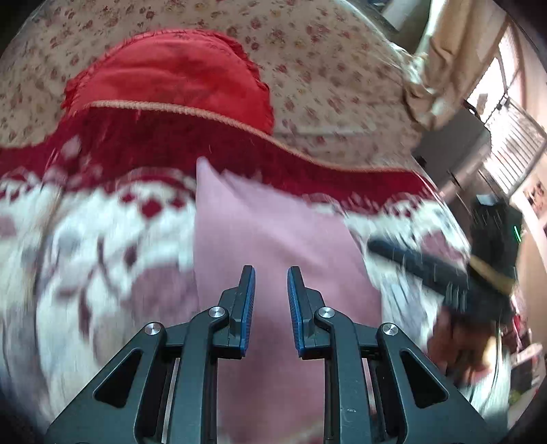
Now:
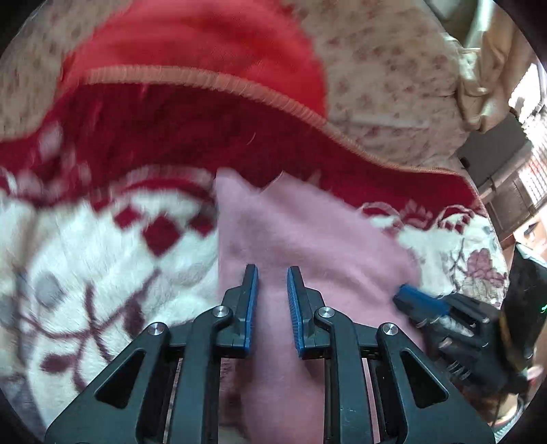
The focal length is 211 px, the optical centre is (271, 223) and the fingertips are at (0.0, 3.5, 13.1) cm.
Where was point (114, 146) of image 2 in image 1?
[119, 154]
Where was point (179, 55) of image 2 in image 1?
[161, 90]
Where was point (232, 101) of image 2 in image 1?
[198, 121]
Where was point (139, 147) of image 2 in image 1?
[136, 155]
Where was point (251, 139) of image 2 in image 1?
[210, 147]
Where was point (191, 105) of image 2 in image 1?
[171, 124]
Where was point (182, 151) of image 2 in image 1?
[164, 157]
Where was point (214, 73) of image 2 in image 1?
[184, 104]
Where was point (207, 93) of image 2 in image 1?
[181, 116]
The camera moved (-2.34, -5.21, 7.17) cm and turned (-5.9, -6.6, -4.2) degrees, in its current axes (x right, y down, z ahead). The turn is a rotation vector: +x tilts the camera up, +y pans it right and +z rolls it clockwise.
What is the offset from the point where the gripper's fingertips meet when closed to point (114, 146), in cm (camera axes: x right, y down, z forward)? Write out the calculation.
Same point in image 1: (119, 154)
Lens distortion: too large to triangulate
Depth ≈ 12.5 cm
Right of the camera ≈ -12.4 cm
Down from the camera ≈ -6.1 cm
From the fingertips = (right, down, depth) − fingertips = (-12.4, -6.1, 12.5) − (0.0, 3.5, 13.1) = (-12.4, -9.6, -0.6) cm
Between the fingers? no
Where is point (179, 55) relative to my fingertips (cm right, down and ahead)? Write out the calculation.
Same point in image 1: (161, 90)
Lens distortion: too large to triangulate
Depth ≈ 14.2 cm
Right of the camera ≈ -8.9 cm
Down from the camera ≈ -16.4 cm
From the fingertips = (right, down, depth) − fingertips = (-8.9, -16.4, 14.2) − (0.0, 3.5, 13.1) = (-8.9, -19.9, 1.1) cm
Between the fingers? no
